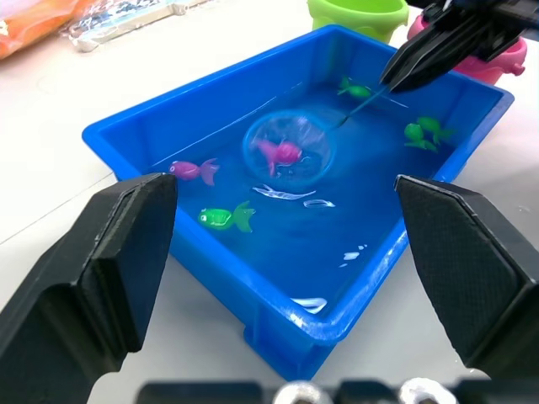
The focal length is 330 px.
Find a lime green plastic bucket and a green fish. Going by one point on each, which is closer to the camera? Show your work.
Lime green plastic bucket: at (375, 18), depth ≈ 35.8 cm
Green fish: at (220, 219), depth ≈ 23.2 cm
Comparison: 23.2 < 35.8
Closer to the camera: green fish
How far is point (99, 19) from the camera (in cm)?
45.3
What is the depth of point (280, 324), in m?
0.150
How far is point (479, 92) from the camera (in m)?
0.275
